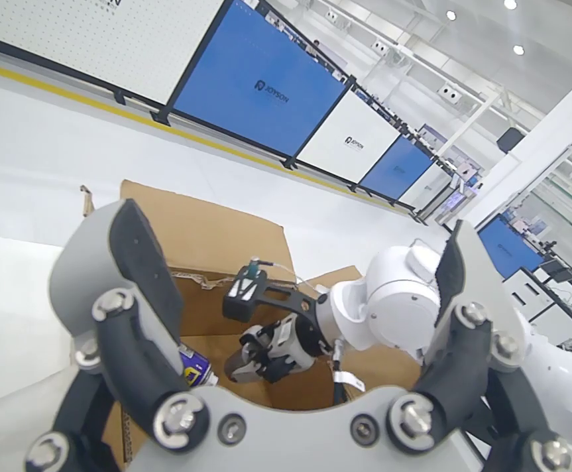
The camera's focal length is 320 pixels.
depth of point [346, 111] 3.2 meters.
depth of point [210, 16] 2.0 meters.
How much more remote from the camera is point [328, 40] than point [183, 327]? 7.1 meters.
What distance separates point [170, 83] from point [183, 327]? 2.2 meters.
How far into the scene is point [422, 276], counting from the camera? 0.3 meters.
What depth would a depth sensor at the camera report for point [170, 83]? 2.2 meters.
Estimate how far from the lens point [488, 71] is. 7.2 meters.
